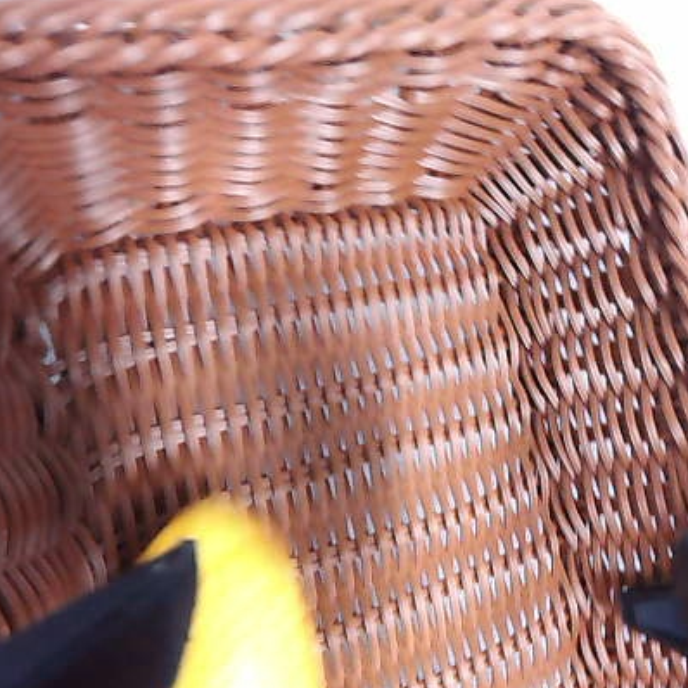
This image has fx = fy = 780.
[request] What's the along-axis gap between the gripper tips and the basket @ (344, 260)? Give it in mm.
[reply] Approx. 130 mm.
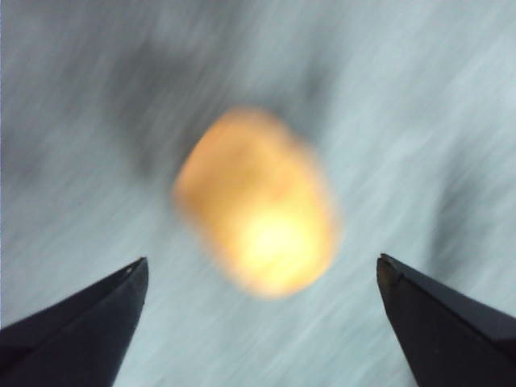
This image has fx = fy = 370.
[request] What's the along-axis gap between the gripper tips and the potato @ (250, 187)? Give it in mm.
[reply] Approx. 27 mm.
